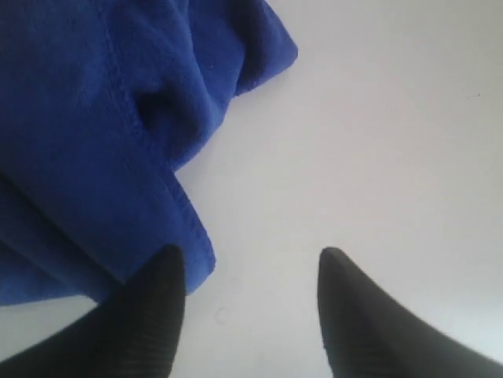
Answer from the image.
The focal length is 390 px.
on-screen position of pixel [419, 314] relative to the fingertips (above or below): below
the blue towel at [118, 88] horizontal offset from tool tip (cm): 4.3 to the left
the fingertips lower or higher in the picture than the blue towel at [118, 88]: lower
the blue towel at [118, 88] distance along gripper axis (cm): 2.9
